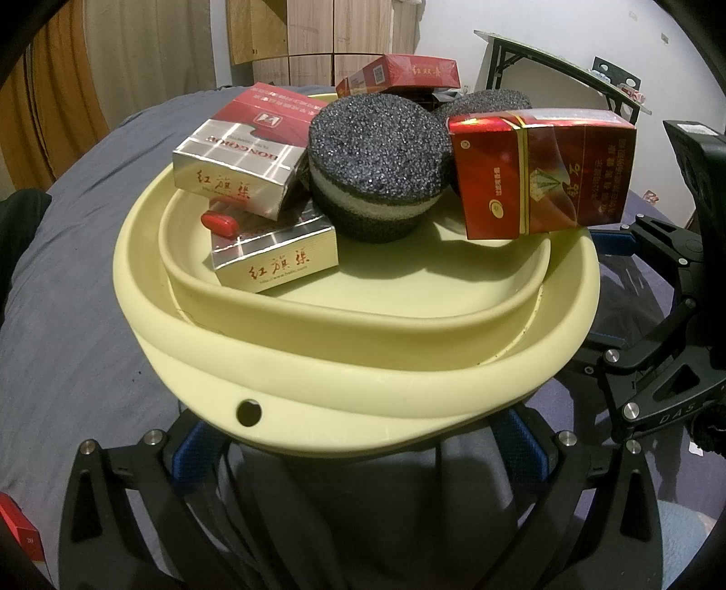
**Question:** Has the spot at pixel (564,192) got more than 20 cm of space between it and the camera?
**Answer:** no

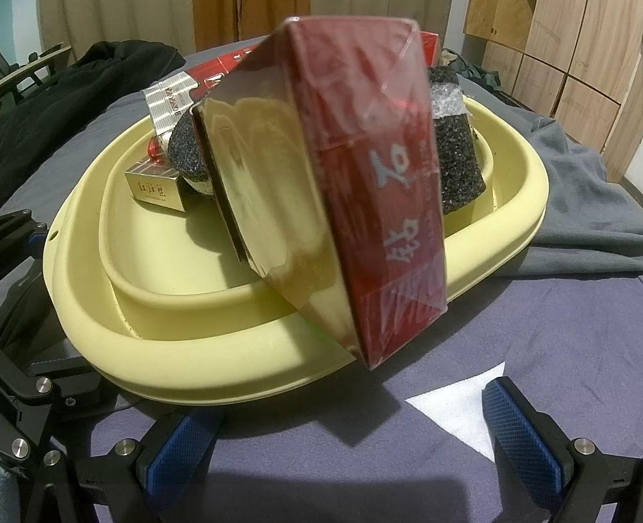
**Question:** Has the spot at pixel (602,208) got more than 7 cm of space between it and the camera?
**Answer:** yes

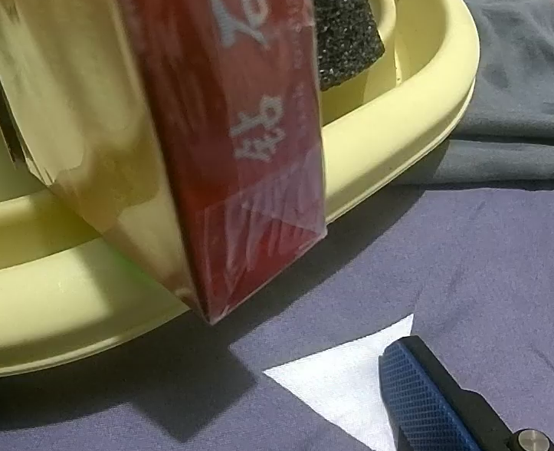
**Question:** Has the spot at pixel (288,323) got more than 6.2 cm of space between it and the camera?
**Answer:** yes

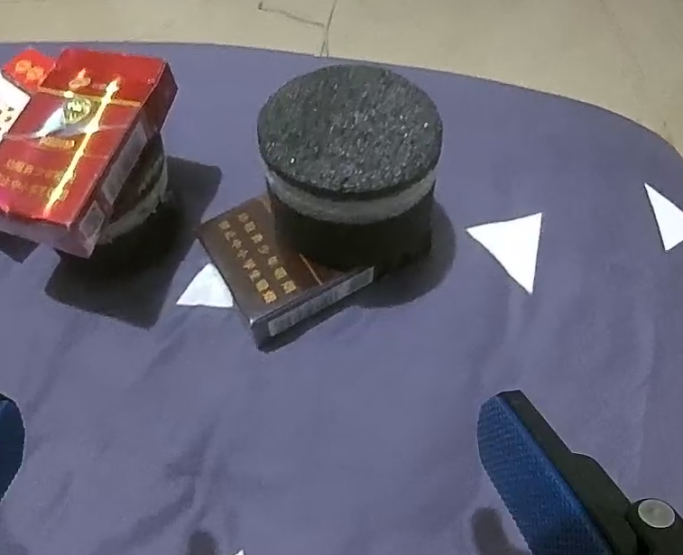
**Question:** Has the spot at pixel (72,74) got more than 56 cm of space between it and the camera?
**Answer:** no

